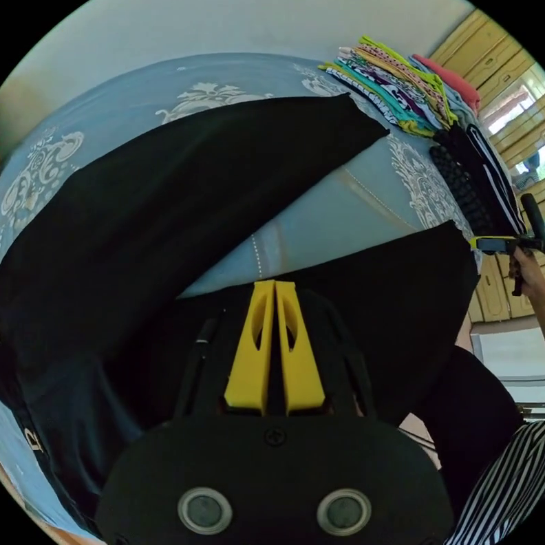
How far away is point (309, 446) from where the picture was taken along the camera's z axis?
39 mm

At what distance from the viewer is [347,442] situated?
0.129ft

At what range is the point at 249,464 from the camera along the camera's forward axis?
3.6 cm

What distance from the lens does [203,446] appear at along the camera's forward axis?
39 mm

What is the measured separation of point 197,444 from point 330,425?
0.040m

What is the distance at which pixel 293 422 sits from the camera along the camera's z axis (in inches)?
1.83

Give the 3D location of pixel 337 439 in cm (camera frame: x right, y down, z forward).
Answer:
(1.9, 4.7, 4.0)

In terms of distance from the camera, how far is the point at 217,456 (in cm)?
3.7

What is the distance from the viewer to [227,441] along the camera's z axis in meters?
0.041

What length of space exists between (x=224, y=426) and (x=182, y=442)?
0.015 metres

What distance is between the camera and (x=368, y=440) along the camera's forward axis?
0.039 m

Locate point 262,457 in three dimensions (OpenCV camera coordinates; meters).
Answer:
(-0.003, 0.050, 0.037)

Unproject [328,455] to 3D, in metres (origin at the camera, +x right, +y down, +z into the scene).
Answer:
(0.016, 0.050, 0.037)

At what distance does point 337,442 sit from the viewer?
40 millimetres
